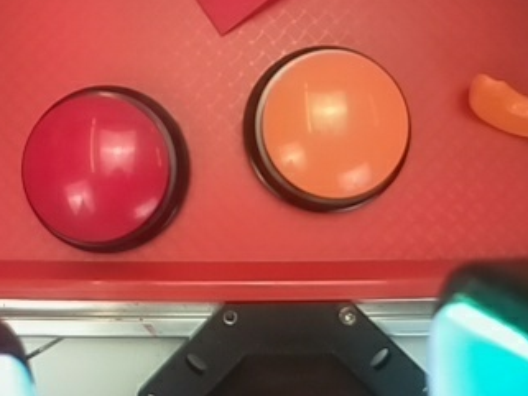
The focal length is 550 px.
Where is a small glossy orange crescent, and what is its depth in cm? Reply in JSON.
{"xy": [525, 109], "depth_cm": 27.7}
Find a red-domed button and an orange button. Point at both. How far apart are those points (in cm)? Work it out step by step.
Red-domed button: pixel (97, 166), depth: about 26.0 cm
Orange button: pixel (329, 125), depth: about 26.2 cm
Gap in the image plane: about 11.3 cm
Depth gap = 26.2 - 26.0 = 0.2 cm
Straight-line distance = sqrt(gap in the image plane^2 + depth gap^2) = sqrt(11.3^2 + 0.2^2) = 11.3 cm
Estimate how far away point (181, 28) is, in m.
0.302
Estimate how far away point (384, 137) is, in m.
0.263
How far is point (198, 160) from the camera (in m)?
0.297
